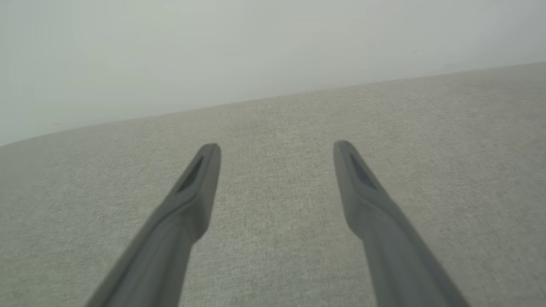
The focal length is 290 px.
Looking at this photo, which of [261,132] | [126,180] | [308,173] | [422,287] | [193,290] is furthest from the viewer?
[261,132]

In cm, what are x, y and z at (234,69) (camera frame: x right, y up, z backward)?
(-7.5, 16.3, -54.9)

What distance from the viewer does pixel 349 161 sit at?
0.091 m

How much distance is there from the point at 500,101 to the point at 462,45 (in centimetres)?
32.3

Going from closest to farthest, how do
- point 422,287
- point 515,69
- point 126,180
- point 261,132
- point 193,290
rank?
point 422,287
point 193,290
point 126,180
point 261,132
point 515,69

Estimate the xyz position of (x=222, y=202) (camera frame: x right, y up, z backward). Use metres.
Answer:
(-0.040, -0.038, -0.234)

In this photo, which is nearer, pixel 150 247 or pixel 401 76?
pixel 150 247

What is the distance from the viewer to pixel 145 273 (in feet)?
0.222

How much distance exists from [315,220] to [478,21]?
1.921 ft

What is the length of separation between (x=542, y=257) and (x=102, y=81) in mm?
655

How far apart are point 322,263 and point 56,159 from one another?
12.70 inches

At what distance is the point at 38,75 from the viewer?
21.02 inches

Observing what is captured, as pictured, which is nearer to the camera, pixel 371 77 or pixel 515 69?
pixel 515 69

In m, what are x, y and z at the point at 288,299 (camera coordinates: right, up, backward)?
(0.009, -0.083, -0.168)

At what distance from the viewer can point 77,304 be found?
182mm

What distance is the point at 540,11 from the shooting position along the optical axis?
514mm

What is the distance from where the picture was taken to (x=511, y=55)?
56.6cm

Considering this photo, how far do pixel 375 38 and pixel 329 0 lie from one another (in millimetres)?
119

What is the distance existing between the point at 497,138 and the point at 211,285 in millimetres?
271

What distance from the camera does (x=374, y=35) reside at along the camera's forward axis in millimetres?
526

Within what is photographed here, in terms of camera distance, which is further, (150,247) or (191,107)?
(191,107)

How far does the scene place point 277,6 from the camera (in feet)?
1.598

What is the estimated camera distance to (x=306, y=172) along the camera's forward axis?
0.249 meters
